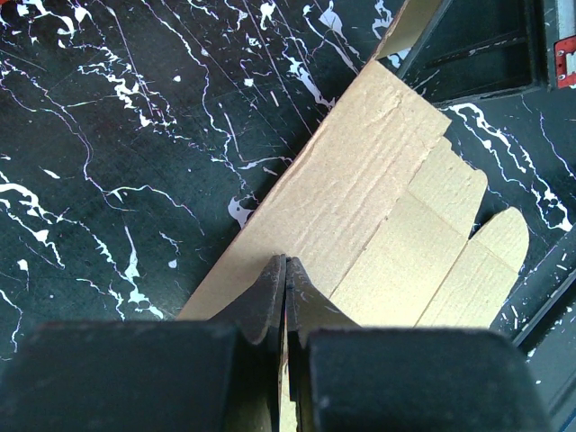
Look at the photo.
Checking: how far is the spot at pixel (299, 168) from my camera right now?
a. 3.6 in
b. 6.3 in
b. 6.3 in
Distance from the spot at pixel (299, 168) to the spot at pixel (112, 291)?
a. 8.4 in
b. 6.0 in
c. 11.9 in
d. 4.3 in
b. 6.0 in
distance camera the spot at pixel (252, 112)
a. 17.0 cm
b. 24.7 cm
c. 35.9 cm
b. 24.7 cm
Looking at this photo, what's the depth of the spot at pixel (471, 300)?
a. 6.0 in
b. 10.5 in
b. 10.5 in
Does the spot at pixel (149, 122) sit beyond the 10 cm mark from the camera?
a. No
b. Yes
b. Yes
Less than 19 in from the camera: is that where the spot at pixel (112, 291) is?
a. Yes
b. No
a. Yes
